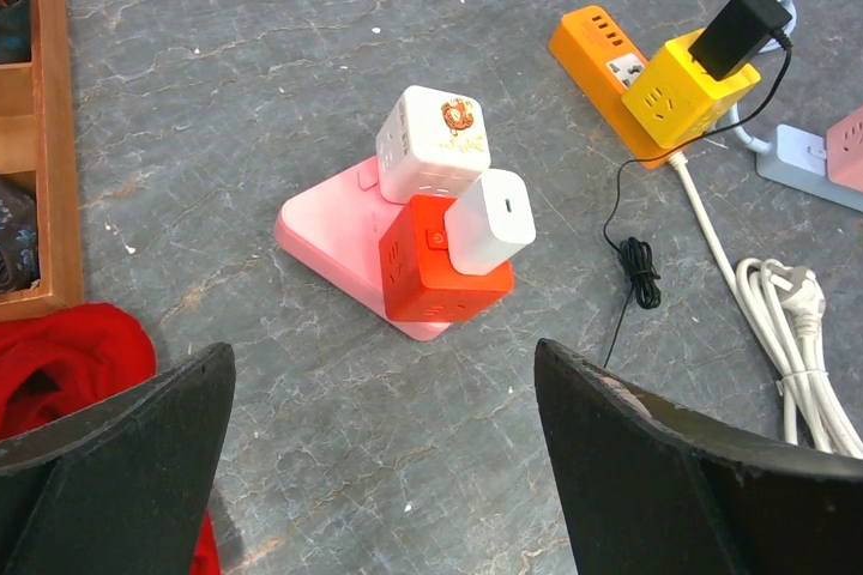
If I drag the black power adapter straight away from the white cube at x=432, y=137, which way does it move in the image, right or left?

right

Suppose the white charger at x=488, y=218 stays put and the black power adapter is blown away from it. Would the black power adapter drift to the right in the photo?

yes

